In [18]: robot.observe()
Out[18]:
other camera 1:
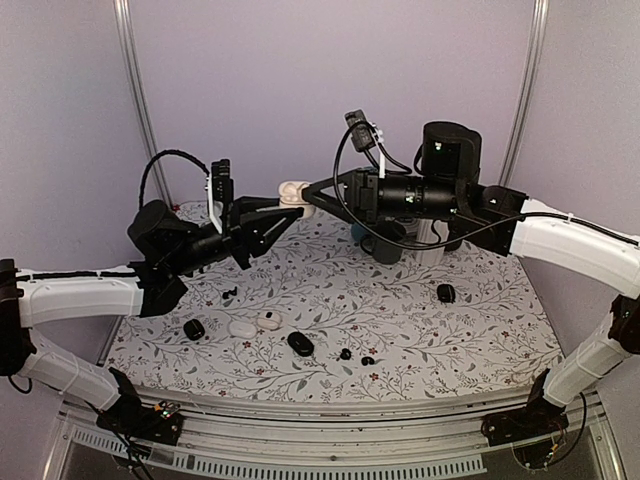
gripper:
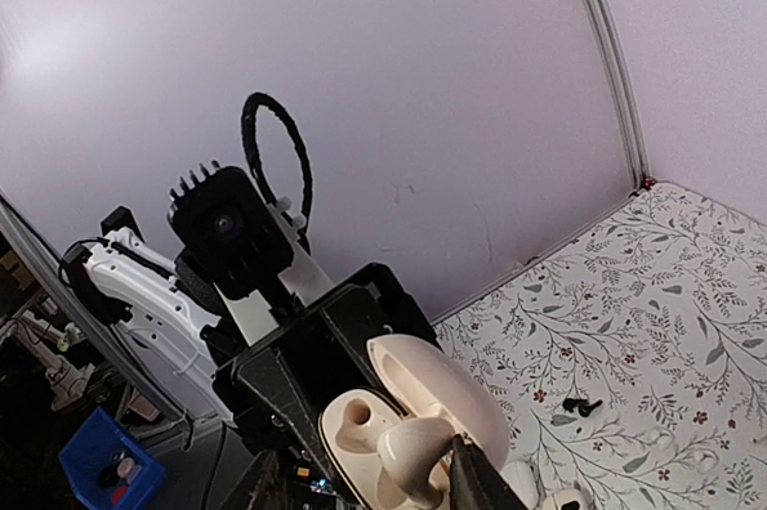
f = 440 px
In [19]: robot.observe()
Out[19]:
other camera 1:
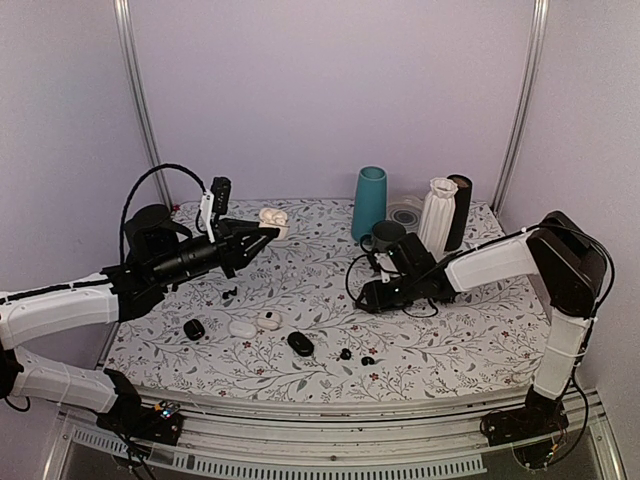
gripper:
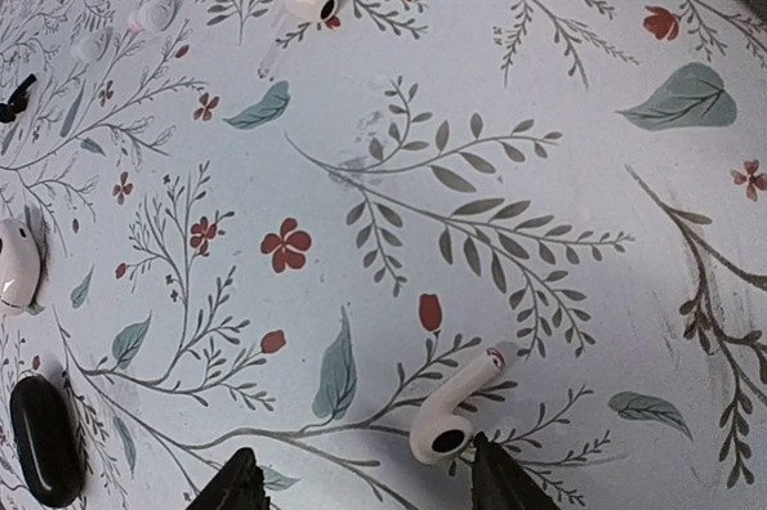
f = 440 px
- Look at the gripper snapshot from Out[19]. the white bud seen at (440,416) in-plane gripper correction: 1.7cm to the right / 0.8cm up
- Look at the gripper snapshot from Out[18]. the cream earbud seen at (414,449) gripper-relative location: 1.0cm to the right / 0.9cm up / 0.2cm back
